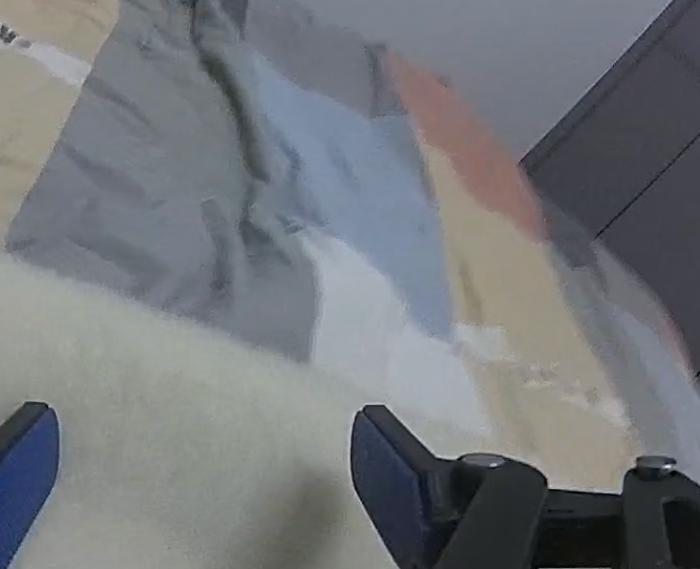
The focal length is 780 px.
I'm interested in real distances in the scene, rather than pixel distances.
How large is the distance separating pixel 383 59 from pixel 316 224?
13.88 inches

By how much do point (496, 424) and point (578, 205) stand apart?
63.91 inches

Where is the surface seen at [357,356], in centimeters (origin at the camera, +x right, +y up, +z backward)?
(0.4, -3.7, -40.6)

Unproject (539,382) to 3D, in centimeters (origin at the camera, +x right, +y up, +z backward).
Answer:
(15.0, -7.7, -60.3)

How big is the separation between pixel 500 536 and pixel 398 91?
2.275 feet

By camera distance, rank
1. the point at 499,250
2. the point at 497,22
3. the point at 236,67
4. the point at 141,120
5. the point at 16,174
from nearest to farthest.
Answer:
the point at 16,174, the point at 141,120, the point at 236,67, the point at 499,250, the point at 497,22

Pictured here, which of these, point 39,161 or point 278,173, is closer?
point 39,161

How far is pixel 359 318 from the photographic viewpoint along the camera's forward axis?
0.429 m

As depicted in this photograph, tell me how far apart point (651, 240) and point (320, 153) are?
4.554ft

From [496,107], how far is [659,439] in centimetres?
153.0

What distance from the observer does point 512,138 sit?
219.9cm

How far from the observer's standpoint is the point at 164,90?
0.500m

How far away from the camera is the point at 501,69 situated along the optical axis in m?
2.043

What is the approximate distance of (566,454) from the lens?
1.793 ft

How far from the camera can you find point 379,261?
531 mm

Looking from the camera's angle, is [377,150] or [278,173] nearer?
[278,173]

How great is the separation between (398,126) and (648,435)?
379mm

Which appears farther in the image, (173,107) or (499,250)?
(499,250)

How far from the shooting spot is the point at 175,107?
0.490 meters

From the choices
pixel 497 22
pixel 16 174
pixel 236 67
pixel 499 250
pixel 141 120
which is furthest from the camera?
pixel 497 22

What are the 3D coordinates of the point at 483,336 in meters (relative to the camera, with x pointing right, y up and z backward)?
(0.099, -0.038, -0.577)

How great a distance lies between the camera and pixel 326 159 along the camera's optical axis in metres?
0.599

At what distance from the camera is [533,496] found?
10.1cm
